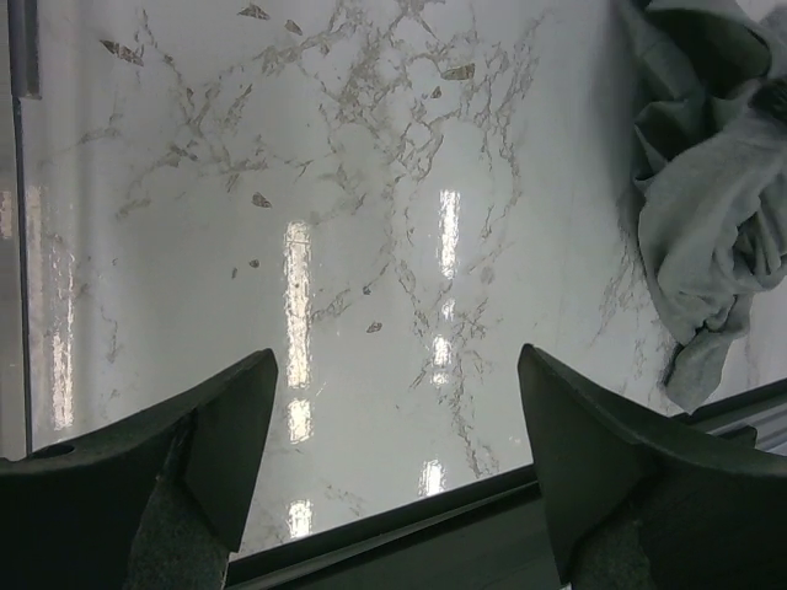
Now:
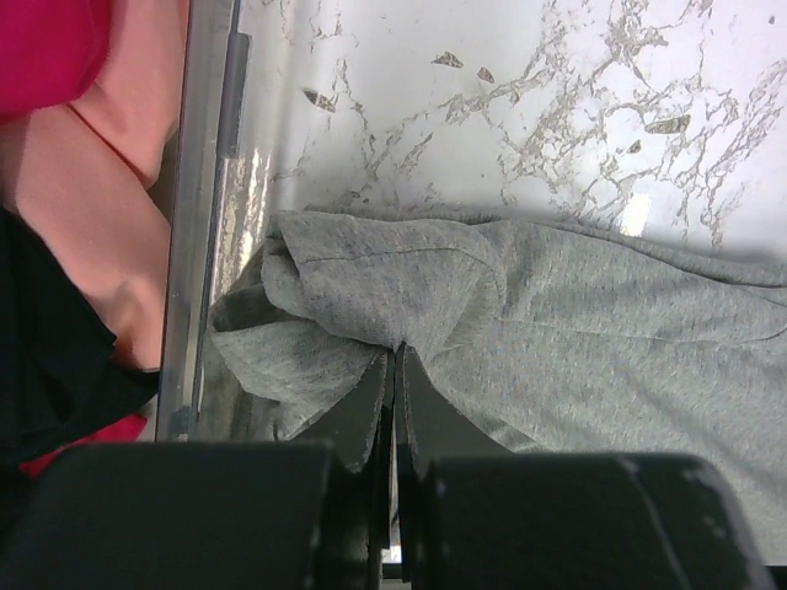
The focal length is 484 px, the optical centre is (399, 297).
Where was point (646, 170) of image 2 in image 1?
[449, 113]
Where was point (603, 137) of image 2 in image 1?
[408, 84]
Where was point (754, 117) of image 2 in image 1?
[521, 65]
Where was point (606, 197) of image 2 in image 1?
[422, 139]
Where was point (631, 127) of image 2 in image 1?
[430, 75]
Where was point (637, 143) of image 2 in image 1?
[437, 89]
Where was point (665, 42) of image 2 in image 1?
[443, 0]
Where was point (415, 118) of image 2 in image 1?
[231, 71]
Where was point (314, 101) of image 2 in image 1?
[116, 53]
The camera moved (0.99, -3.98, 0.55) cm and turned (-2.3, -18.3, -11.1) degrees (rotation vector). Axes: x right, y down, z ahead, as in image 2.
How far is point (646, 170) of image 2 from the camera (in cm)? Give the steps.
Same point in image 1: (449, 113)
Lens distortion: small
With the camera's turn undone = (449, 113) rotated by (2.3, 18.3, 11.1) degrees = (661, 101)
Parallax in y = 101 - 170 = -69 px
Pixels from centre = 101 - 297 = -196 px
Depth = (focal length · move down - pixels from centre · move ahead) / parallax = (484 · (-3.98) - (-196) · 0.55) / (-69) = (-1926.32 - (-107.8)) / (-69) = -1818.52 / (-69) = 26.4 cm
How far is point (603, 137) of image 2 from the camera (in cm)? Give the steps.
Same point in image 1: (408, 84)
Lens distortion: small
With the camera's turn undone = (408, 84) rotated by (2.3, 18.3, 11.1) degrees = (618, 65)
Parallax in y = 65 - 137 = -72 px
Pixels from centre = 65 - 297 = -232 px
Depth = (focal length · move down - pixels from centre · move ahead) / parallax = (484 · (-3.98) - (-232) · 0.55) / (-72) = (-1926.32 - (-127.6)) / (-72) = -1798.72 / (-72) = 25.0 cm
